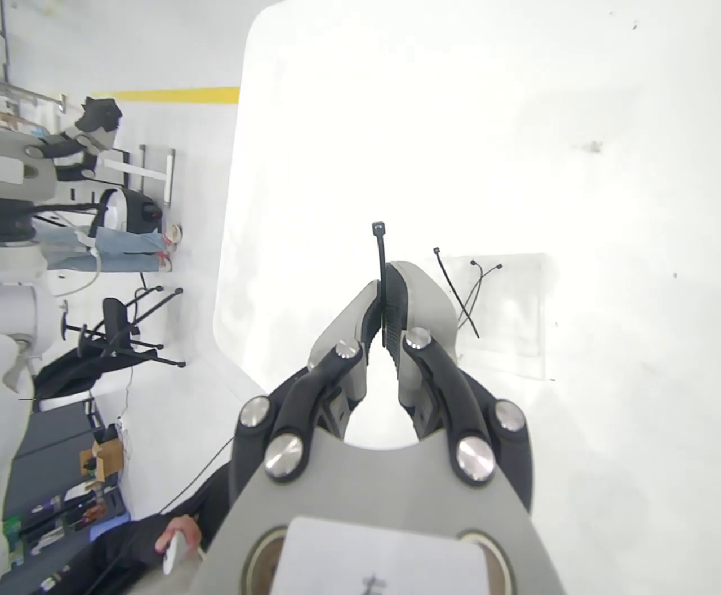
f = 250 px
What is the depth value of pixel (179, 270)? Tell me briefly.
Pixel (179, 270) sits about 213.5 centimeters away.
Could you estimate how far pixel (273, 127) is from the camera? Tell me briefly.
Pixel (273, 127) sits about 38.2 centimeters away.
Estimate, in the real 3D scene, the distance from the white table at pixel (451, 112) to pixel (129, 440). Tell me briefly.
I'd say 456.4 centimeters.
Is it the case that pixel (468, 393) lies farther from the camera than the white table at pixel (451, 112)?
No.
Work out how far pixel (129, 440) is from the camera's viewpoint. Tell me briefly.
Maybe 294.8 centimeters.
